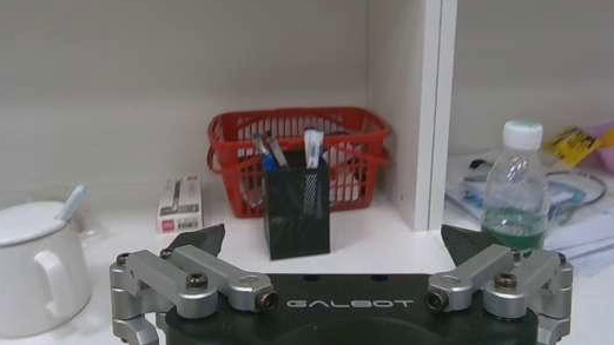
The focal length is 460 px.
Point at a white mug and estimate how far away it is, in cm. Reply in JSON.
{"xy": [26, 266], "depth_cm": 39.6}
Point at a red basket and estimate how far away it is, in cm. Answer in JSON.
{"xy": [296, 151], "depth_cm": 58.4}
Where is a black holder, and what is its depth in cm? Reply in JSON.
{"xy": [296, 209], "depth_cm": 51.6}
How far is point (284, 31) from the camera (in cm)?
73.0
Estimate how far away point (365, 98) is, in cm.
77.9
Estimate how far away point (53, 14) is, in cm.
67.0
